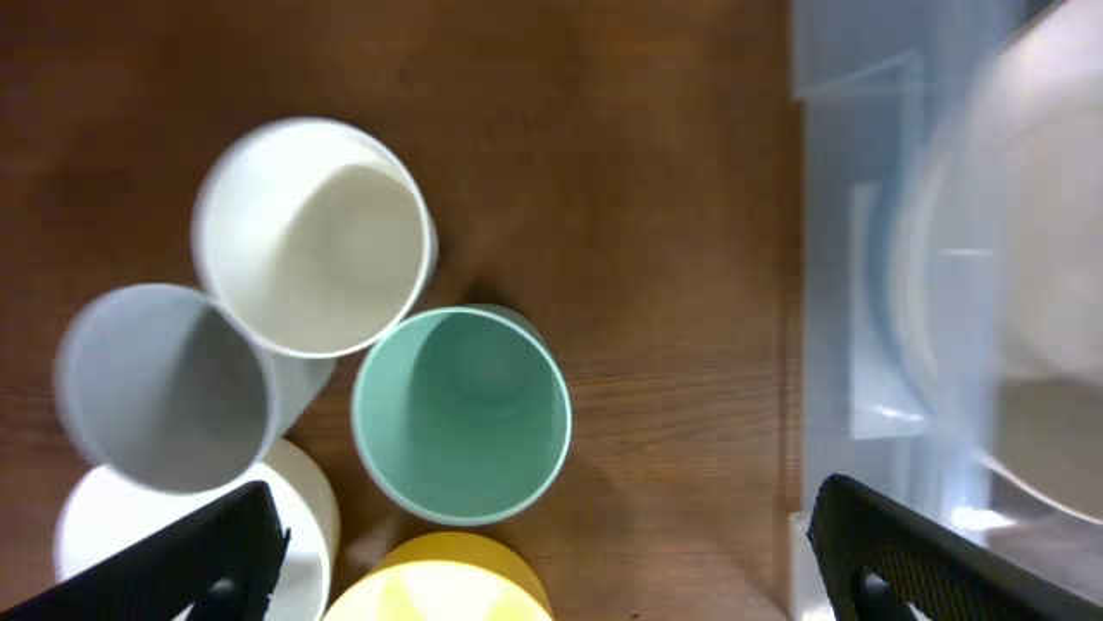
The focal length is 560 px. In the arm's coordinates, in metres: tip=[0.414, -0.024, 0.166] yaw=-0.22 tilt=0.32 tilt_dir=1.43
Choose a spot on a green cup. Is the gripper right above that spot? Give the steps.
Green cup: pixel (461, 399)
Spot straight below the gripper: (556, 369)
Offset right in the image ≈ -0.048 m
Offset up in the image ≈ -0.034 m
Image right, in the arm's axes = (cos(yaw), sin(yaw)) = (cos(-0.22), sin(-0.22)) = (0.976, -0.218)
Image up, in the arm's axes = (-sin(yaw), cos(yaw)) = (0.218, 0.976)
Move = offset right · image right + offset up · image up = -0.048 · (0.976, -0.218) + (-0.034) · (0.218, 0.976) = (-0.054, -0.023) m
Target = tip + move = (0.414, -0.024) + (-0.054, -0.023) = (0.360, -0.047) m
Length of the move = √((-0.054)² + (-0.023)²) = 0.059 m
Lined up (within 0.02 m)? 0.059 ≥ 0.02, so no
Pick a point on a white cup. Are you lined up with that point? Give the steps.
White cup: pixel (312, 223)
Spot straight below the gripper: (556, 369)
Offset right in the image ≈ -0.109 m
Offset up in the image ≈ 0.049 m
Image right, in the arm's axes = (cos(yaw), sin(yaw)) = (cos(-0.22), sin(-0.22)) = (0.976, -0.218)
Image up, in the arm's axes = (-sin(yaw), cos(yaw)) = (0.218, 0.976)
Move = offset right · image right + offset up · image up = -0.109 · (0.976, -0.218) + 0.049 · (0.218, 0.976) = (-0.096, 0.072) m
Target = tip + move = (0.414, -0.024) + (-0.096, 0.072) = (0.318, 0.048) m
Length of the move = √((-0.096)² + 0.072²) = 0.120 m
Lined up (within 0.02 m)? 0.120 ≥ 0.02, so no
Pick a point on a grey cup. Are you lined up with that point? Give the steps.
Grey cup: pixel (181, 399)
Spot straight below the gripper: (556, 369)
Offset right in the image ≈ -0.162 m
Offset up in the image ≈ -0.026 m
Image right, in the arm's axes = (cos(yaw), sin(yaw)) = (cos(-0.22), sin(-0.22)) = (0.976, -0.218)
Image up, in the arm's axes = (-sin(yaw), cos(yaw)) = (0.218, 0.976)
Move = offset right · image right + offset up · image up = -0.162 · (0.976, -0.218) + (-0.026) · (0.218, 0.976) = (-0.164, 0.010) m
Target = tip + move = (0.414, -0.024) + (-0.164, 0.010) = (0.250, -0.014) m
Length of the move = √((-0.164)² + 0.010²) = 0.164 m
Lined up (within 0.02 m)? 0.164 ≥ 0.02, so no
